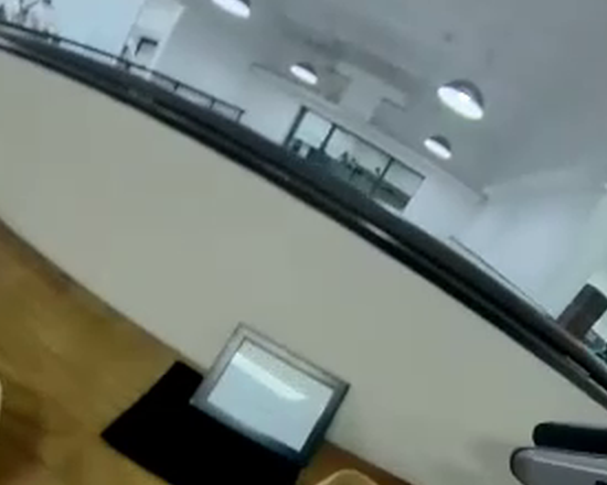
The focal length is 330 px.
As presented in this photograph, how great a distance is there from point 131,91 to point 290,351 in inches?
15.68

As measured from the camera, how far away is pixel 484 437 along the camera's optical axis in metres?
0.32

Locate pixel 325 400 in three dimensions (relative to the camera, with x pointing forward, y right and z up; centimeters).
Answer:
(34.7, 2.1, -17.7)

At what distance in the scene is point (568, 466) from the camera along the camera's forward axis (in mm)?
126

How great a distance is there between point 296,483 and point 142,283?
0.32 m

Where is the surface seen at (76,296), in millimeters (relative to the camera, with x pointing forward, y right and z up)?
(429, -317, -59)

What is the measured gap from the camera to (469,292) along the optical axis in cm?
32.5

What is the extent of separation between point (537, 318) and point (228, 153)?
417 mm

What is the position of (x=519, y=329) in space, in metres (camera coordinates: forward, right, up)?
(0.307, 0.235, -0.086)

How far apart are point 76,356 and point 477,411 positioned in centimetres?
47.5

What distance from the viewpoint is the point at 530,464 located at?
144mm

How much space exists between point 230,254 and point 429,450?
347 mm

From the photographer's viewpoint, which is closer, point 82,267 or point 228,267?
point 228,267

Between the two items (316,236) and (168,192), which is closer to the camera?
(316,236)

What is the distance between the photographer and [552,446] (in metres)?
0.19

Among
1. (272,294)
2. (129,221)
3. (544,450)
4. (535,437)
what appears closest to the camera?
(544,450)

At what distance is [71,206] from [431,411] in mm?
556

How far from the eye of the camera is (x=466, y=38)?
3341 millimetres

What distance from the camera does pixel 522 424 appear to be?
30.5 cm

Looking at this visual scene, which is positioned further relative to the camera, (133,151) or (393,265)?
(133,151)

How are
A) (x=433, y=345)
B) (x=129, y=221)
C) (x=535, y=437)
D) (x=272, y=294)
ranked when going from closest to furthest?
(x=535, y=437) < (x=433, y=345) < (x=272, y=294) < (x=129, y=221)

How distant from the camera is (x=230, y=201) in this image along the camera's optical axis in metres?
0.38

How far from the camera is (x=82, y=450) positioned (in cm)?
24.2
